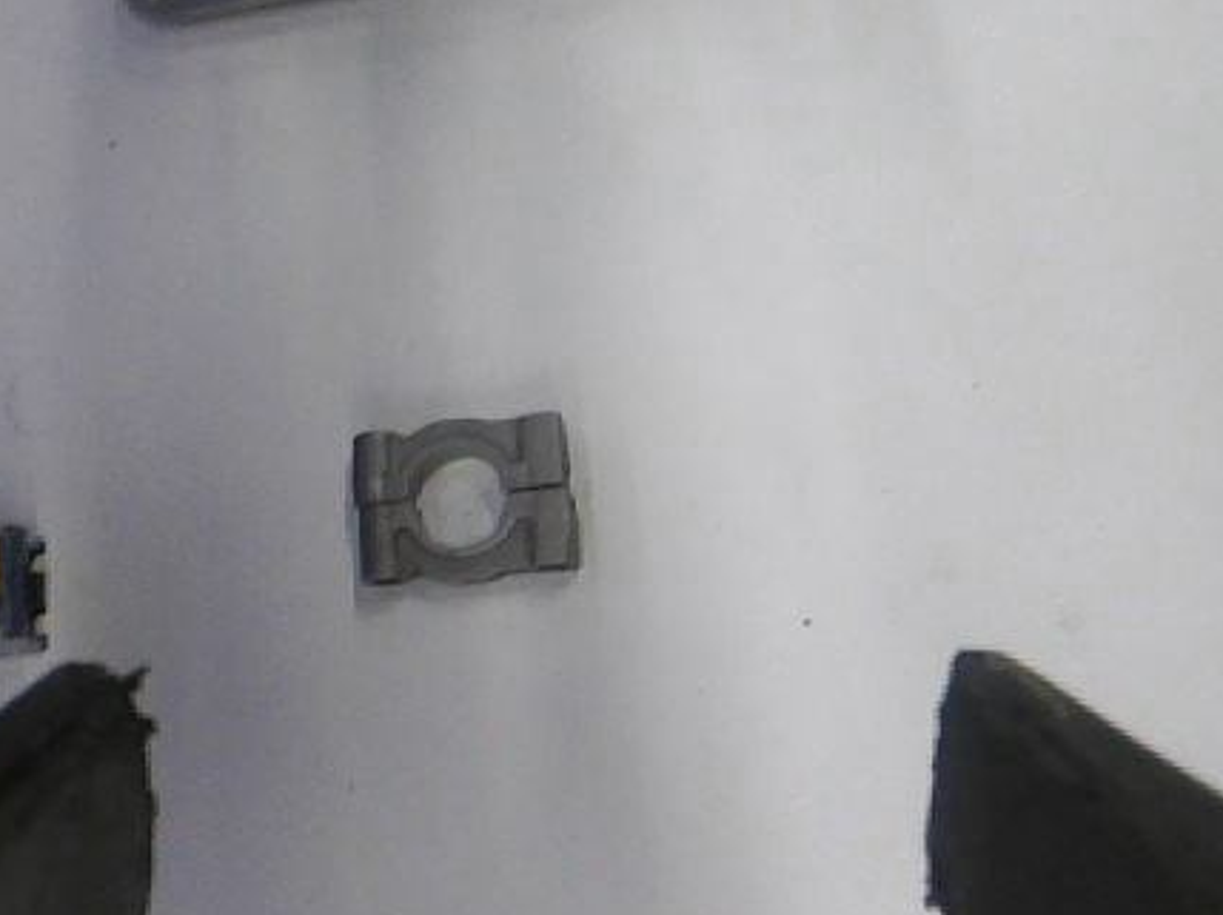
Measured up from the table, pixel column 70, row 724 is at 0.23 m.
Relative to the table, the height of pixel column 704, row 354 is 0.00 m.
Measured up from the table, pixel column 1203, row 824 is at 0.23 m.
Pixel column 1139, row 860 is 0.24 m above the table.
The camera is 0.33 m above the table.
